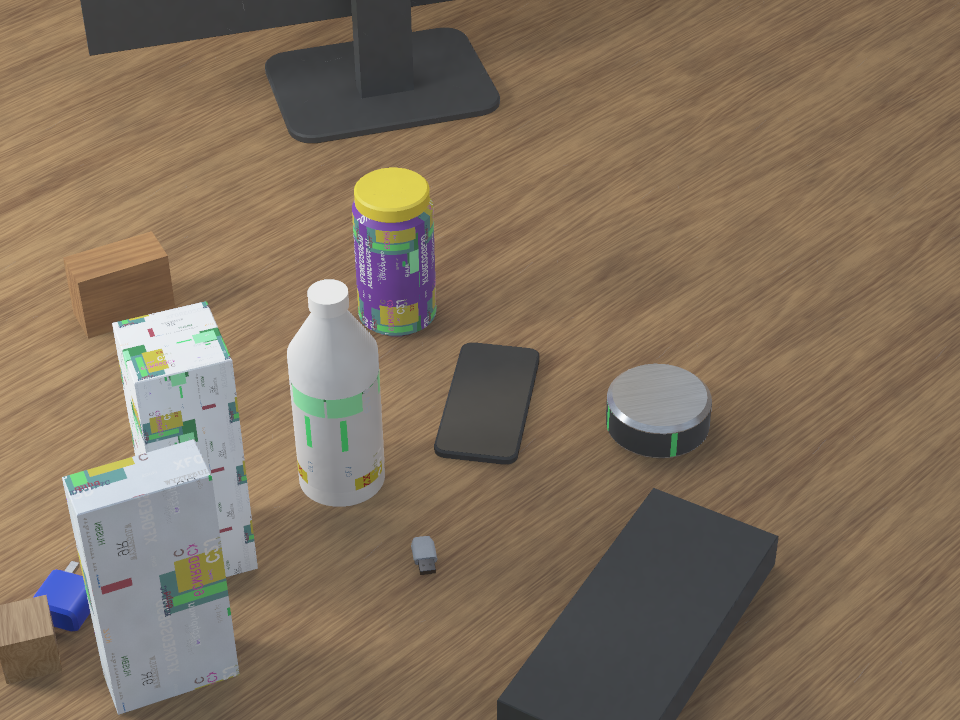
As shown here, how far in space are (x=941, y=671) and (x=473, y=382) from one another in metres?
0.456

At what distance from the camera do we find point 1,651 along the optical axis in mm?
1310

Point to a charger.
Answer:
[66, 597]

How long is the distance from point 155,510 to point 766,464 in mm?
528

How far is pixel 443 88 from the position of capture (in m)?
1.916

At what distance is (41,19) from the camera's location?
6.726ft

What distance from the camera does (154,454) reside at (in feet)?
4.014

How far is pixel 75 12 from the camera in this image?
2.061 meters

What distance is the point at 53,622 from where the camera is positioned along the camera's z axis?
53.78 inches

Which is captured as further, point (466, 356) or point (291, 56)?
point (291, 56)

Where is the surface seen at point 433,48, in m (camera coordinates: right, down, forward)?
(-0.049, -0.330, 1.977)

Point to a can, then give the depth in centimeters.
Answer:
[658, 410], 149.7 centimeters

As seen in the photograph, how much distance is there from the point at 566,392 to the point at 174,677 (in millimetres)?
433

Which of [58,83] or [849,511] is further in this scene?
[58,83]

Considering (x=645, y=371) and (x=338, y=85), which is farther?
(x=338, y=85)

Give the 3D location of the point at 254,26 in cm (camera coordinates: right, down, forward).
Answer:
(-22.3, -33.0, 184.7)

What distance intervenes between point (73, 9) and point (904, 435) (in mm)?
1064

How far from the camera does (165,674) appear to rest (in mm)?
1303

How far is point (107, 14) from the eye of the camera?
1.793 meters
